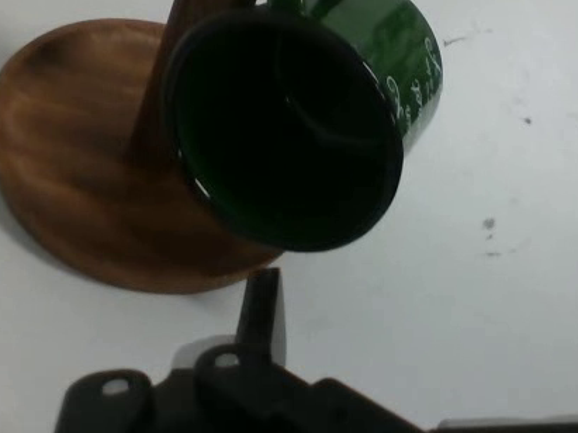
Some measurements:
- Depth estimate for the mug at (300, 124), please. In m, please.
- 0.366 m
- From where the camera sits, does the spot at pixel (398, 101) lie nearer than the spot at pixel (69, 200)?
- Yep
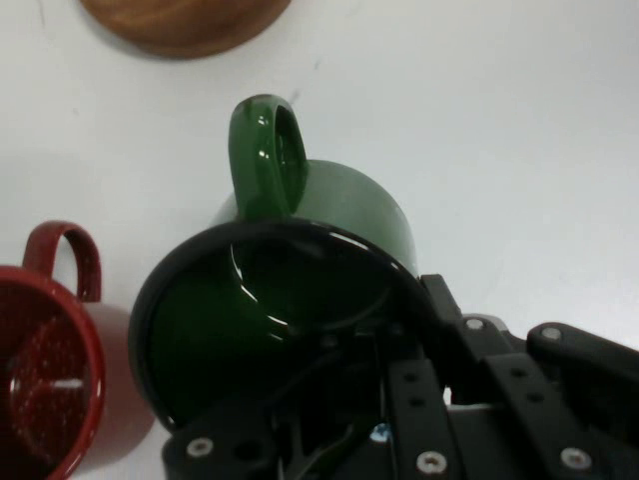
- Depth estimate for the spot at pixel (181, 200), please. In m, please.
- 0.349 m
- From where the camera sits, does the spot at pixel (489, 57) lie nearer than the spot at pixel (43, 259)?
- Nope
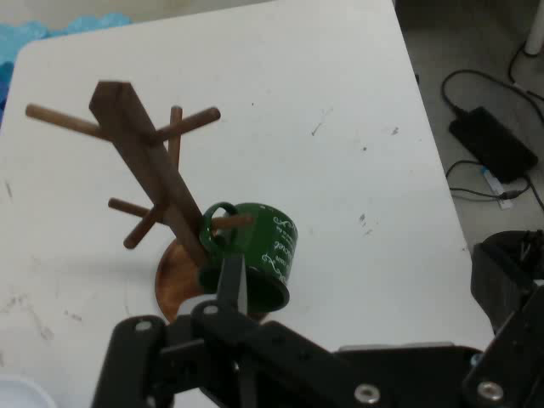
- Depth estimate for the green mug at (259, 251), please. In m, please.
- 0.462 m
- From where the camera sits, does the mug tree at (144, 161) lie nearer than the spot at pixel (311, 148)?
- Yep
